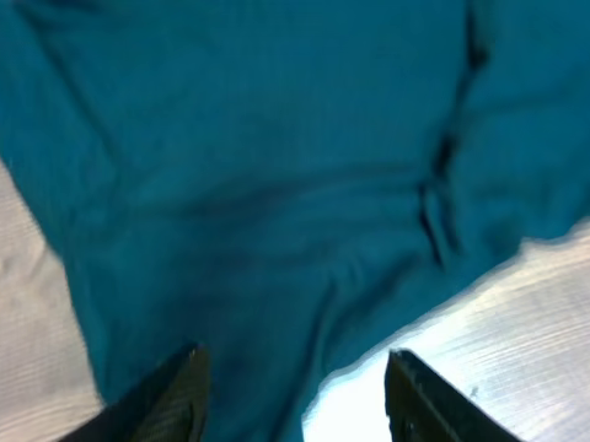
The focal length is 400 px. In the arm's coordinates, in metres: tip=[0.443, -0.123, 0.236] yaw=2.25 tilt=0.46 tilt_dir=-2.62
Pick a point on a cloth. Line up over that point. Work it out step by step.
Cloth: pixel (287, 160)
Spot straight below the gripper: (276, 262)
Gap right in the image ≈ 0.009 m
Gap up in the image ≈ 0.086 m
Image right, in the arm's axes = (cos(yaw), sin(yaw)) = (cos(2.25), sin(2.25)) = (-0.628, 0.778)
Image up, in the arm's axes = (-sin(yaw), cos(yaw)) = (-0.778, -0.628)
Move = gap right · image right + gap up · image up = 0.009 · (-0.628, 0.778) + 0.086 · (-0.778, -0.628) = (-0.073, -0.047) m
New position = tip + move = (0.443, -0.123) + (-0.073, -0.047) = (0.370, -0.170) m
Length of the move = √((-0.073)² + (-0.047)²) = 0.087 m
Already lined up (within 0.02 m)? 0.087 ≥ 0.02, so no
